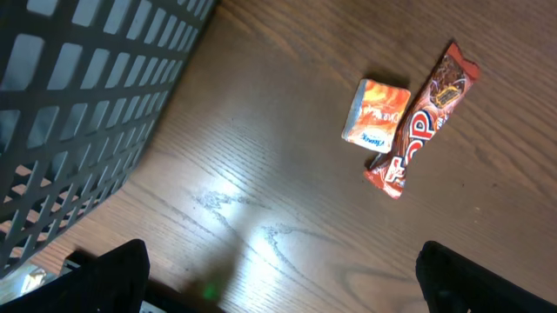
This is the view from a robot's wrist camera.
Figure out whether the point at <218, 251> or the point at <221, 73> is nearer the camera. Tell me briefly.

Closer: the point at <221, 73>

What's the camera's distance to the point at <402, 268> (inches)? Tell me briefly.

Looks like 15 inches.

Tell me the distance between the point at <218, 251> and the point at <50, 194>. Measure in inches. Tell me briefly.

Approximately 10 inches.

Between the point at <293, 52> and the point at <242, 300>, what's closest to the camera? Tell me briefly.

Closer: the point at <293, 52>

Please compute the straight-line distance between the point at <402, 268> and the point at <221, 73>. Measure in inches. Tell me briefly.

The distance is about 14 inches.

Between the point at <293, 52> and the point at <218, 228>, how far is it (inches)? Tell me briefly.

~10 inches

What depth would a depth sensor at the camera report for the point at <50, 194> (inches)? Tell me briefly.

I'd say 8 inches.

